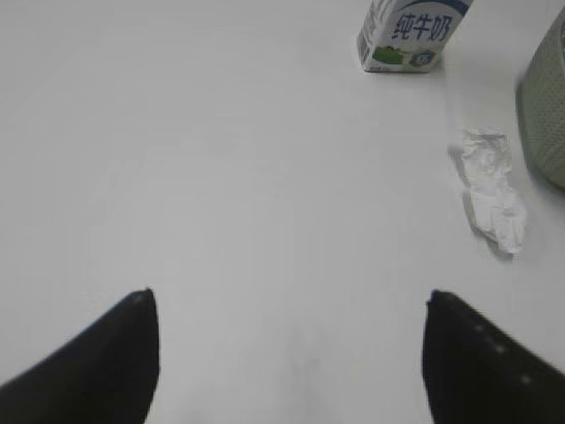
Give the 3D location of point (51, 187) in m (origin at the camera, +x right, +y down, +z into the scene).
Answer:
(-0.162, -0.018, 0.358)

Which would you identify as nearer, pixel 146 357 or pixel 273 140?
pixel 146 357

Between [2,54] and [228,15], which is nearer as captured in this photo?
[2,54]

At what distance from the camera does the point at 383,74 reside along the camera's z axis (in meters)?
0.45

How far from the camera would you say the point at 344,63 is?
0.45 metres

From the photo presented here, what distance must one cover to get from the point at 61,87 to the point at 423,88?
11.97 inches

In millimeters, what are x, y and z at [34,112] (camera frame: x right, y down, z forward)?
(-185, -74, 381)

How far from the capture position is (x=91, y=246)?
34.4cm

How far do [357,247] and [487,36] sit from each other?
275mm

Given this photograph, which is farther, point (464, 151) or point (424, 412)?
point (464, 151)

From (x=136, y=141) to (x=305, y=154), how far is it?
0.428 feet

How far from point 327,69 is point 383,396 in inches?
10.63

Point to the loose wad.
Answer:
(491, 187)

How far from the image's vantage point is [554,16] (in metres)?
0.53

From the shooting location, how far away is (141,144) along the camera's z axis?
0.38 m

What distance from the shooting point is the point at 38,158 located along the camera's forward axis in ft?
1.20

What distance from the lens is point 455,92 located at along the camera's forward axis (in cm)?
45.8

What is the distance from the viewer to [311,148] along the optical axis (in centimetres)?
40.6

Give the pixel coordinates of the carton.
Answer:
[420,19]
